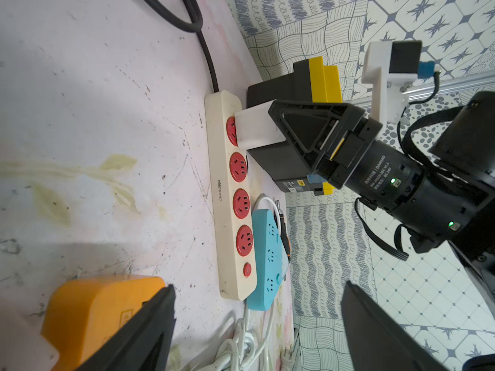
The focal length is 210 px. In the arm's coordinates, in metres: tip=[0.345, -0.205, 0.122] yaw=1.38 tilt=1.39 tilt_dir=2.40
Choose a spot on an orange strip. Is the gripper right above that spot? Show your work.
Orange strip: at (96, 308)
Going straight down, the gripper lands at: (135, 300)
Offset right in the image ≈ -0.021 m
Offset up in the image ≈ -0.004 m
Image right, in the arm's axes = (cos(yaw), sin(yaw)) = (cos(1.38), sin(1.38)) = (0.190, 0.982)
Image up, in the arm's axes = (-sin(yaw), cos(yaw)) = (-0.982, 0.190)
Move = offset right × image right + offset up × image up = -0.021 × (0.190, 0.982) + (-0.004) × (-0.982, 0.190) = (0.000, -0.021) m
New position = tip + move = (0.345, -0.205) + (0.000, -0.021) = (0.345, -0.226) m
Distance to move = √(0.000² + (-0.021)²) = 0.021 m
Lined up (within 0.02 m)? 0.021 ≥ 0.02, so no
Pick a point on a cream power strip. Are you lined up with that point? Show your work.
Cream power strip: at (227, 199)
Going straight down, the gripper lands at: (135, 300)
Offset right in the image ≈ 0.104 m
Offset up in the image ≈ 0.106 m
Image right, in the arm's axes = (cos(yaw), sin(yaw)) = (cos(1.38), sin(1.38)) = (0.190, 0.982)
Image up, in the arm's axes = (-sin(yaw), cos(yaw)) = (-0.982, 0.190)
Move = offset right × image right + offset up × image up = 0.104 × (0.190, 0.982) + 0.106 × (-0.982, 0.190) = (-0.084, 0.122) m
New position = tip + move = (0.345, -0.205) + (-0.084, 0.122) = (0.261, -0.083) m
Distance to move = √((-0.084)² + 0.122²) = 0.148 m
Lined up (within 0.02 m)? 0.148 ≥ 0.02, so no
